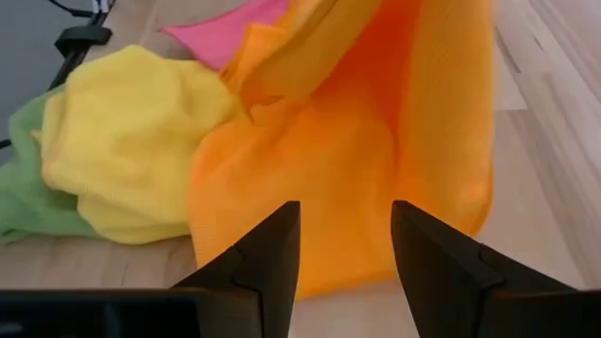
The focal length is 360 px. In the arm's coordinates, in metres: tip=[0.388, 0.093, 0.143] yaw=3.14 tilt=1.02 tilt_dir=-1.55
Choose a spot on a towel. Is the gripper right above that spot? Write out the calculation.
Towel: pixel (19, 207)
Where the gripper would land: (343, 326)
Gap right in the image ≈ -0.225 m
Gap up in the image ≈ 0.068 m
Image right, in the arm's axes = (cos(yaw), sin(yaw)) = (cos(3.14), sin(3.14)) = (-1.000, 0.002)
Image up, in the arm's axes = (-sin(yaw), cos(yaw)) = (-0.002, -1.000)
Move = gap right × image right + gap up × image up = -0.225 × (-1.000, 0.002) + 0.068 × (-0.002, -1.000) = (0.225, -0.068) m
New position = tip + move = (0.388, 0.093) + (0.225, -0.068) = (0.613, 0.025) m
Length of the move = √(0.225² + (-0.068)²) = 0.235 m
Lined up (within 0.02 m)? 0.235 ≥ 0.02, so no
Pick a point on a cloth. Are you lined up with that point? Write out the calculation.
Cloth: pixel (142, 103)
Where the gripper would land: (343, 326)
Gap right in the image ≈ -0.154 m
Gap up in the image ≈ 0.150 m
Image right, in the arm's axes = (cos(yaw), sin(yaw)) = (cos(3.14), sin(3.14)) = (-1.000, 0.002)
Image up, in the arm's axes = (-sin(yaw), cos(yaw)) = (-0.002, -1.000)
Move = gap right × image right + gap up × image up = -0.154 × (-1.000, 0.002) + 0.150 × (-0.002, -1.000) = (0.154, -0.150) m
New position = tip + move = (0.388, 0.093) + (0.154, -0.150) = (0.542, -0.057) m
Length of the move = √(0.154² + (-0.150)²) = 0.215 m
Lined up (within 0.02 m)? 0.215 ≥ 0.02, so no
